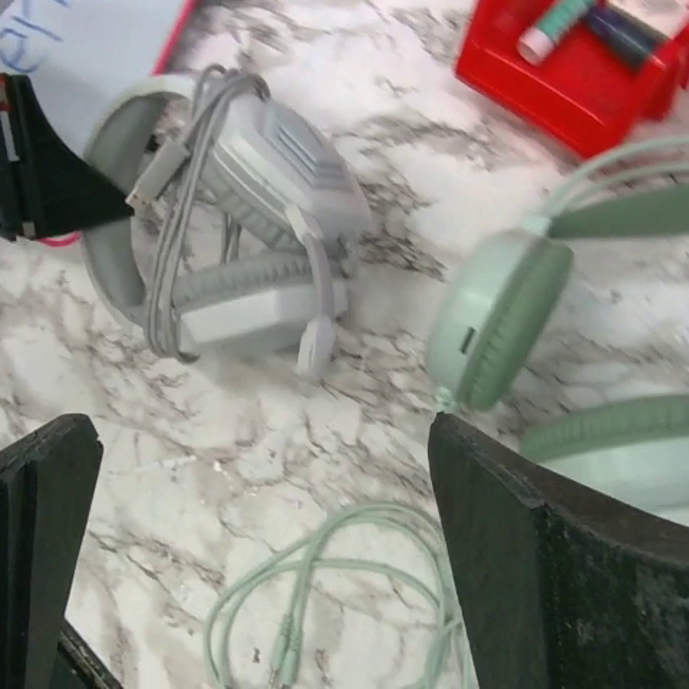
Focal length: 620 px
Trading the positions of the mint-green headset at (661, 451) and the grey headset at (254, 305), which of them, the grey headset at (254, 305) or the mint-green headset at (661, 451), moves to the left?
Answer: The mint-green headset
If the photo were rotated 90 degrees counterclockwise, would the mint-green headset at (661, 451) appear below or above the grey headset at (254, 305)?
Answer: Above
